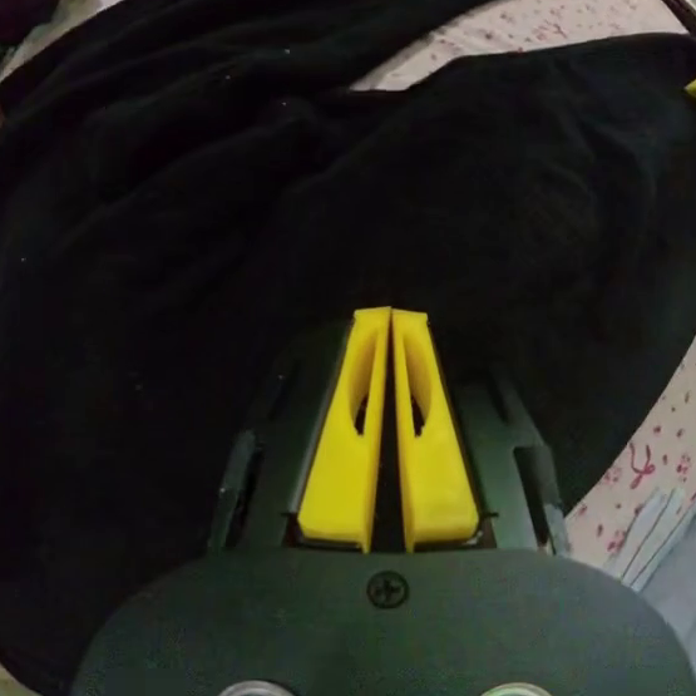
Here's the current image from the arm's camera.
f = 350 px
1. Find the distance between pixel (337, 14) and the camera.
~19.9 cm
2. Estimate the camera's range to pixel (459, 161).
~18.6 cm
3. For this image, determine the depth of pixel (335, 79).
~19.6 cm
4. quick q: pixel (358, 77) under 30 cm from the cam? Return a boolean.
True
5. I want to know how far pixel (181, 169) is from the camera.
~17.5 cm
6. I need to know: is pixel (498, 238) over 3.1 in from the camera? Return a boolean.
True
